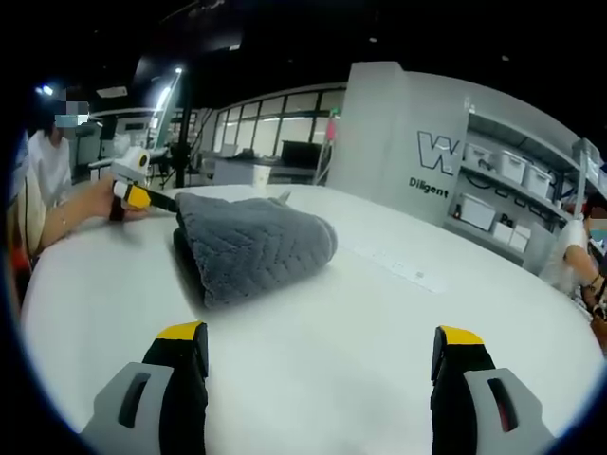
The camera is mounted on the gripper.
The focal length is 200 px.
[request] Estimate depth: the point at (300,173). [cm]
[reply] Maybe 264.7cm.
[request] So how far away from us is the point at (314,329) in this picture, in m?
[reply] It's about 0.172m away.
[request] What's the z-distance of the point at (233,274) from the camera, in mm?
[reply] It's roughly 164mm from the lens.
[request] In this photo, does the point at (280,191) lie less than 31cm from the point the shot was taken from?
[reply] No.
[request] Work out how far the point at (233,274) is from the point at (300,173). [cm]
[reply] About 263.5cm, straight-line.
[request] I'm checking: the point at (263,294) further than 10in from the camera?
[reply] No.
